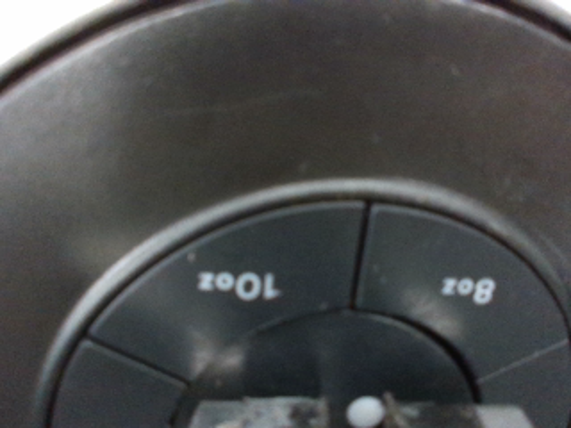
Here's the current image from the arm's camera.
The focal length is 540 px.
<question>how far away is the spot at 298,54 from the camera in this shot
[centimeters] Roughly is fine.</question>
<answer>5 cm</answer>
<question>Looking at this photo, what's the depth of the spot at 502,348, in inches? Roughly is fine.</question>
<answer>3 in</answer>
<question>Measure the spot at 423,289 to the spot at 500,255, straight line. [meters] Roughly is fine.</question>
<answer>0.01 m</answer>
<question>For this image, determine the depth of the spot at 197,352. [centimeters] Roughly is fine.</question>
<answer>6 cm</answer>
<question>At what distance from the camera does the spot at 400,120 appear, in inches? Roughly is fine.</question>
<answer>2 in</answer>
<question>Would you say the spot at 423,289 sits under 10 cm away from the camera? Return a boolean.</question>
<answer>True</answer>
